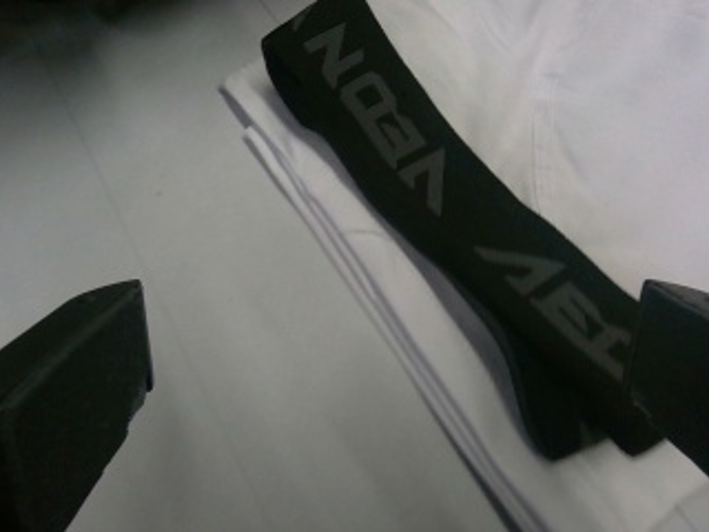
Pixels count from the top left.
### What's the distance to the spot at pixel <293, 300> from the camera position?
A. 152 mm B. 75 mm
A.

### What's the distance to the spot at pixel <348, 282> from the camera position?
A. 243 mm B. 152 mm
B.

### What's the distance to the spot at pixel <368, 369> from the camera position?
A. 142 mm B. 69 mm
A.

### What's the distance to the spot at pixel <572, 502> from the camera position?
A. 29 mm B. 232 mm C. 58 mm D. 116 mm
D.

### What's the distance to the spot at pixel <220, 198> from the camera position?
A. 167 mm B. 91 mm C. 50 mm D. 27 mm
A.

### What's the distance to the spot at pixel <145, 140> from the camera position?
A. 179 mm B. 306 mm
A.

